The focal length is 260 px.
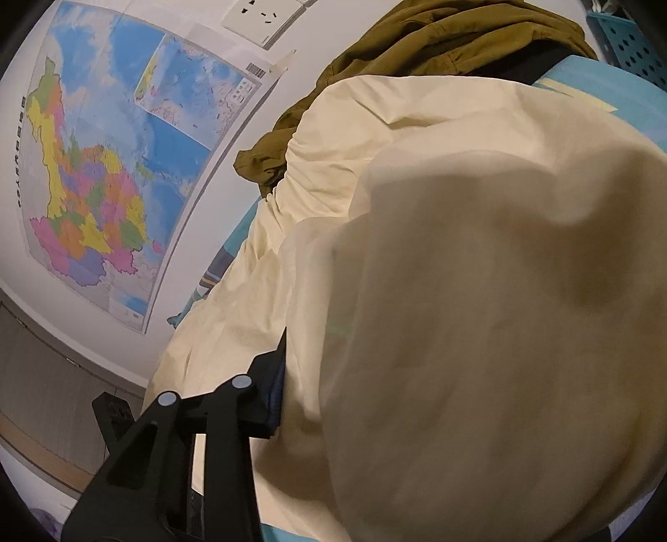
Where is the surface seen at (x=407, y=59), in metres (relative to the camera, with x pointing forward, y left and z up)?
(0.141, -0.054, 0.164)

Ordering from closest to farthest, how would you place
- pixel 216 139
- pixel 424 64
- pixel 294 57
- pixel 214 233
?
pixel 424 64
pixel 294 57
pixel 216 139
pixel 214 233

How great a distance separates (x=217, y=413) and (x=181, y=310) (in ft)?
2.41

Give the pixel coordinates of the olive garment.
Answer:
[437, 38]

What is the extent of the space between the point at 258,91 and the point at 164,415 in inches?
15.52

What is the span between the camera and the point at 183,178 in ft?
1.25

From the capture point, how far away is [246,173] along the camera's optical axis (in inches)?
11.93

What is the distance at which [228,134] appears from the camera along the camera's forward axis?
13.26 inches

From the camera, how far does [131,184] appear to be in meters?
0.36

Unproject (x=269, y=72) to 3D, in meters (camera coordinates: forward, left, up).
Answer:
(0.274, 0.097, 0.285)

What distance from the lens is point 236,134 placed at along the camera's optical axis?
0.34m

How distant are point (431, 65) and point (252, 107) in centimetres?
27.7

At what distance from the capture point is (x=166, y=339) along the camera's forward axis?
30.83 inches

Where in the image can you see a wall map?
[104,166]

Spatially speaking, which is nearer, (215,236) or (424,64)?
(424,64)

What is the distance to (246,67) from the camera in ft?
0.86

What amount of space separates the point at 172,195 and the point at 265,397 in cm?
47.8

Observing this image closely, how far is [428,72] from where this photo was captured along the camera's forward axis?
0.460 feet

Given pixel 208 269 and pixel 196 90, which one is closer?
pixel 196 90
